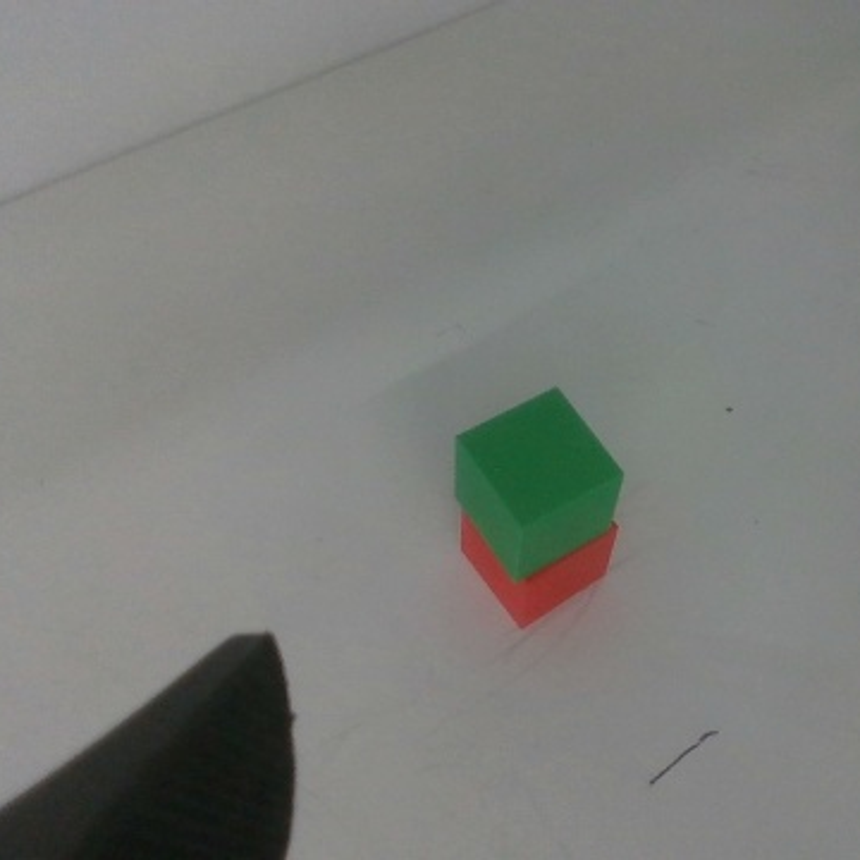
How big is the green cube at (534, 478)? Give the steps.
True size ≈ 6.7 cm
Edges: (498, 417), (577, 548)
Size in pixels = √((577 − 498)² + (548 − 417)²) = 153 px
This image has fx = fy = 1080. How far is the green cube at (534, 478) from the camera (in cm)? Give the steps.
Distance = focal length × true size / size in pixels = 1080 × 6.7 / 153 = 47.3 cm
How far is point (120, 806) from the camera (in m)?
0.08
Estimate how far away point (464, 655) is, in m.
0.50
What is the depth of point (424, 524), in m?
0.54
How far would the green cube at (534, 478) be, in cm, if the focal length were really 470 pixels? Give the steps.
Distance = focal length × true size / size in pixels = 470 × 6.7 / 153 = 20.6 cm
